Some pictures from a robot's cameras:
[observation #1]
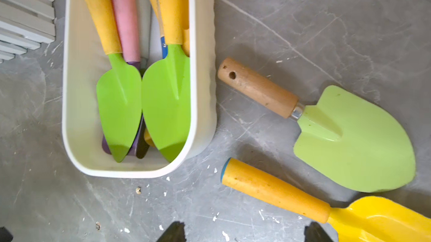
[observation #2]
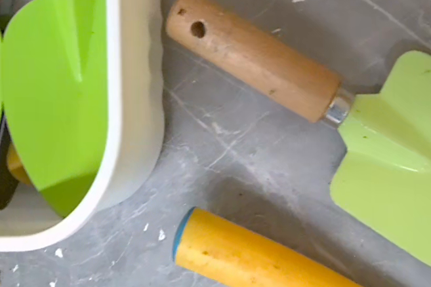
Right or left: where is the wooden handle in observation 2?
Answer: Right
